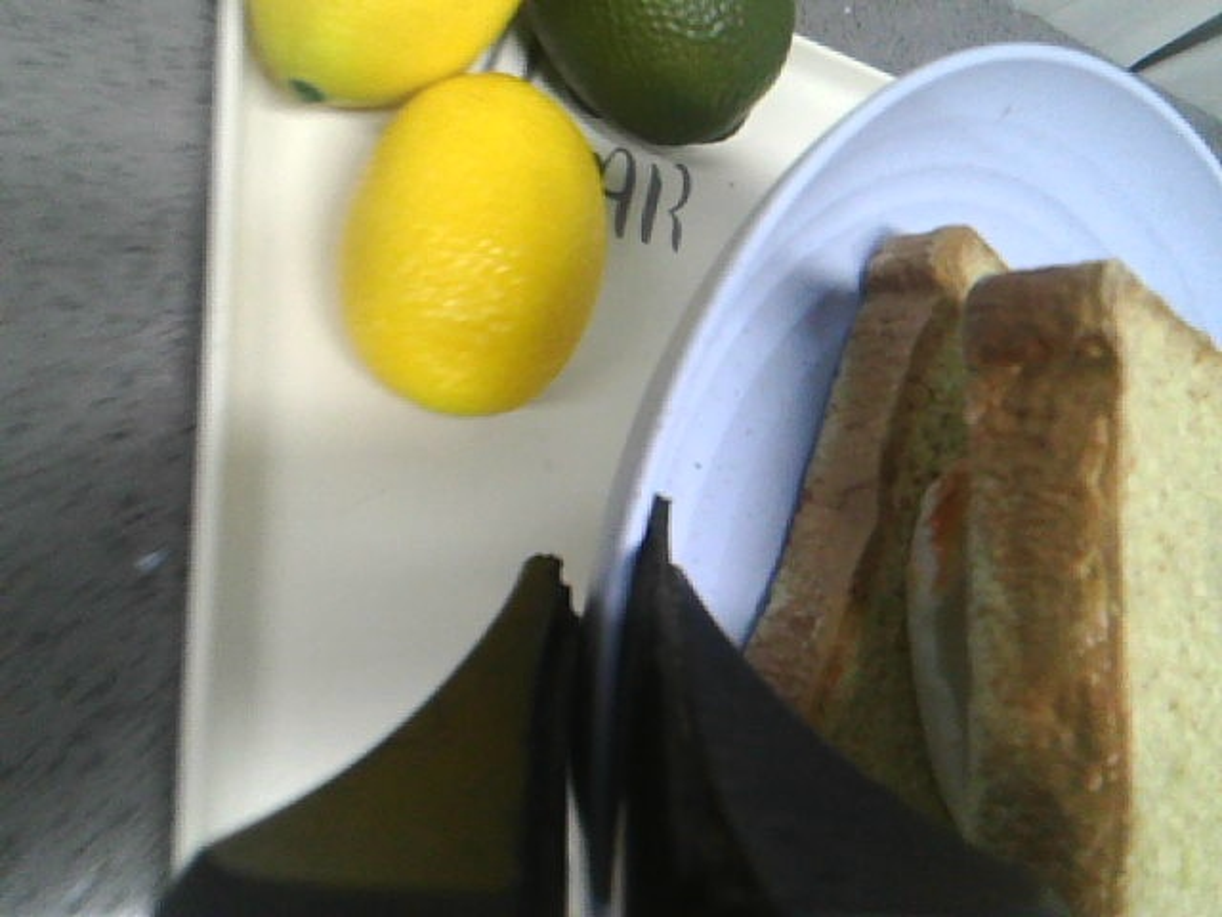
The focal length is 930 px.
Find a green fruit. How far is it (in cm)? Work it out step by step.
Pixel: (676, 71)
Edges: (562, 72), (778, 72)
Span in pixels = 778 - 562 = 216 px
Actual span ≈ 6.2 cm
Distance = focal length * actual span / span in pixels = 930 * 6.2 / 216 = 26.7 cm
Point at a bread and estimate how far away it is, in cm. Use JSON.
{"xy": [829, 640], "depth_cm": 16.0}
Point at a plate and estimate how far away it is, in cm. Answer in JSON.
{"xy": [367, 524], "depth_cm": 22.0}
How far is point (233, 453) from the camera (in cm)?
20.5
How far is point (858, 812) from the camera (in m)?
0.07
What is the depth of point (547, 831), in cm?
6.9
